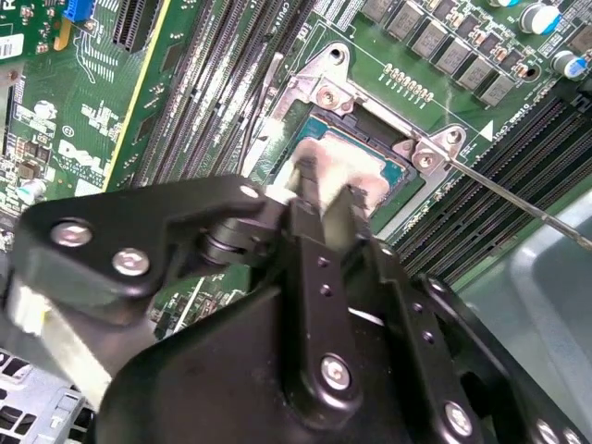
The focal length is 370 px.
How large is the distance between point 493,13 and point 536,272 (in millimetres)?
108

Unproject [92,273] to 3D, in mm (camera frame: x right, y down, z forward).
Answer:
(-34, 9, 62)

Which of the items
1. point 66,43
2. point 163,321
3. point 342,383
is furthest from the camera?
point 163,321

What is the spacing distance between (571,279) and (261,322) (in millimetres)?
136

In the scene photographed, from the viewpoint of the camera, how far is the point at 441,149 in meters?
0.145

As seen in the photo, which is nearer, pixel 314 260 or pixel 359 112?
pixel 314 260

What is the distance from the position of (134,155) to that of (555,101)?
0.159 metres

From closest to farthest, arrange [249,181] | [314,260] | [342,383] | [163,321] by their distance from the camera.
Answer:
[342,383], [314,260], [249,181], [163,321]

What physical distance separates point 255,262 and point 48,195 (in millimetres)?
135

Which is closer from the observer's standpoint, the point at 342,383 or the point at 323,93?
the point at 342,383

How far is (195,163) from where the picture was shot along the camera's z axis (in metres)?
0.160

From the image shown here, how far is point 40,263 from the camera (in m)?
0.062

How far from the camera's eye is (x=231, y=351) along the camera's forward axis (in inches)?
2.58

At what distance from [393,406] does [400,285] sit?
35mm

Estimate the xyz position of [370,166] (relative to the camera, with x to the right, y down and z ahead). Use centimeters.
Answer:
(3.1, -2.2, 14.9)

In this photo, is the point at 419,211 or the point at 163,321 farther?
the point at 163,321

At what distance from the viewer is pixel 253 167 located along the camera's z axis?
159 mm

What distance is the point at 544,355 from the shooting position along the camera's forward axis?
13.8 cm

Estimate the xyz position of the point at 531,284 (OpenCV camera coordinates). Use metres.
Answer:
(0.103, 0.028, 0.159)

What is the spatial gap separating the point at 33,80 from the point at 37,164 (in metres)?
0.041

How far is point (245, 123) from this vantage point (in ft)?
0.486

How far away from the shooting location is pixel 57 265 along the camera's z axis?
6.2 cm

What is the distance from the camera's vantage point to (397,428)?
67 millimetres
